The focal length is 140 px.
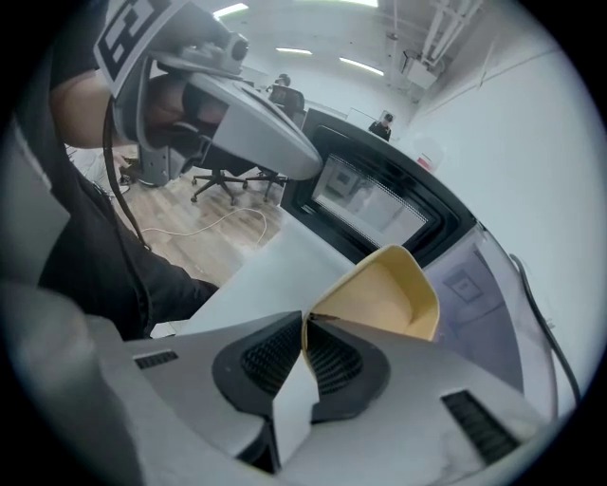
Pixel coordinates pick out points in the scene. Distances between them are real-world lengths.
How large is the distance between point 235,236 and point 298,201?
107.5 centimetres

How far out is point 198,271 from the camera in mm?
967

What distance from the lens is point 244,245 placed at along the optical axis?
121.3cm

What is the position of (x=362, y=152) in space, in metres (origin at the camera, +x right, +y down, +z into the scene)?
(0.102, -0.150, 0.211)

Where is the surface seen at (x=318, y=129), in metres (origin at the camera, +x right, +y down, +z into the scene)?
(0.029, -0.209, 0.230)

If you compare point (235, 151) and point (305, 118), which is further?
point (305, 118)

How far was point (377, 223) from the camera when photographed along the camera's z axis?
10.84 inches

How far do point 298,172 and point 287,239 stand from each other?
0.24m

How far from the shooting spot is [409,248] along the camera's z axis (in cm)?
25.1

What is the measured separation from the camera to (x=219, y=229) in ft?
4.05

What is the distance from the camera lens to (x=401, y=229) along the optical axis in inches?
9.78

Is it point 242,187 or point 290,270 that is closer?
point 290,270

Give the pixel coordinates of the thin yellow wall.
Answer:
(383,294)

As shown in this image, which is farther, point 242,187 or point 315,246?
point 242,187

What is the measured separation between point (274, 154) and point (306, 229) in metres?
0.29

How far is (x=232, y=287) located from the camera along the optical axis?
22.3cm

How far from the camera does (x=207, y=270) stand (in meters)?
0.99

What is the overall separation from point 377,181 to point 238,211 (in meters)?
1.46
